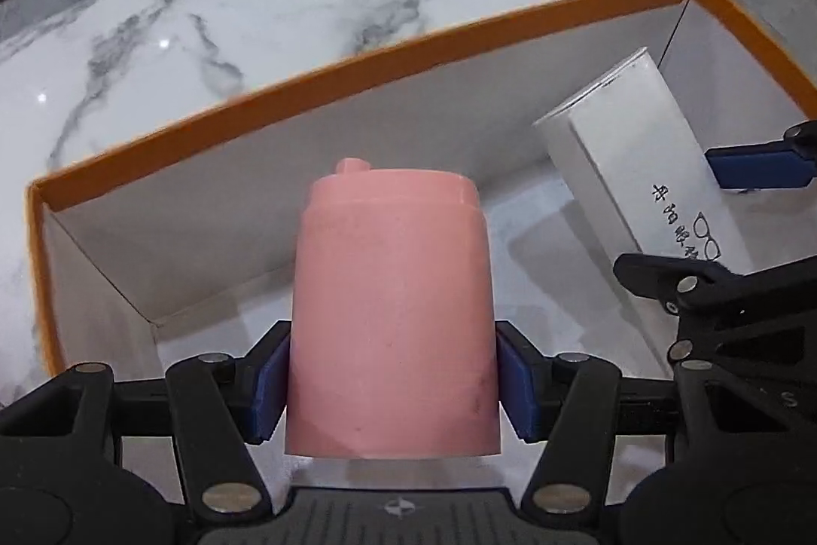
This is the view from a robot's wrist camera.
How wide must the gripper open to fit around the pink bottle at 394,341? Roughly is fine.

5 centimetres

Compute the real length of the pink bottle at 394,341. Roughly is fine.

7 centimetres

